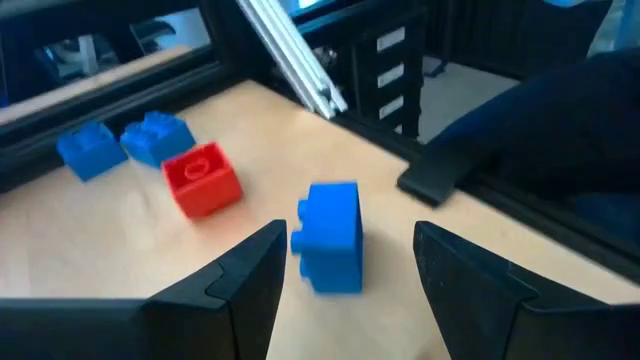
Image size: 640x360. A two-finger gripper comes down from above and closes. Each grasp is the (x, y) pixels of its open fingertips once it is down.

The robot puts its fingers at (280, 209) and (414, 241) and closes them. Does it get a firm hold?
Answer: Yes

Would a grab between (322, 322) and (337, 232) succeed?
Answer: No

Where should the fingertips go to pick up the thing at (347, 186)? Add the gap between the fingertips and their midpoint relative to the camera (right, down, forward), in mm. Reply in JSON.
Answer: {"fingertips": [[278, 251], [388, 248]], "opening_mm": 46, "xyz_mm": [4, 28, 134]}

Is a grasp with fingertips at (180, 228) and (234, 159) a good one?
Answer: Yes

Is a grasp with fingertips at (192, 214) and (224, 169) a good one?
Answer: No

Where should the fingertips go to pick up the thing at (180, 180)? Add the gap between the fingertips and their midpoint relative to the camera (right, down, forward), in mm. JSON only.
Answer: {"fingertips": [[160, 212], [254, 170]], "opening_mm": 54, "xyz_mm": [-62, 4, 177]}

